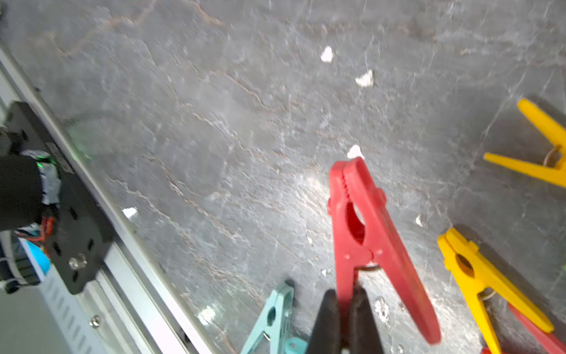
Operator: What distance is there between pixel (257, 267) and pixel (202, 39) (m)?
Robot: 0.162m.
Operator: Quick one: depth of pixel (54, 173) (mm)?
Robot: 315mm.
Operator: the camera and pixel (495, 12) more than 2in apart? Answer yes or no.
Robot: Yes.
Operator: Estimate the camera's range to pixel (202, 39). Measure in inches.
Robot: 9.1in.
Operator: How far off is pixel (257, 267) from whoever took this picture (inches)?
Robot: 8.3in.
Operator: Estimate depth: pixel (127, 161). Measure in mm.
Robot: 285mm.
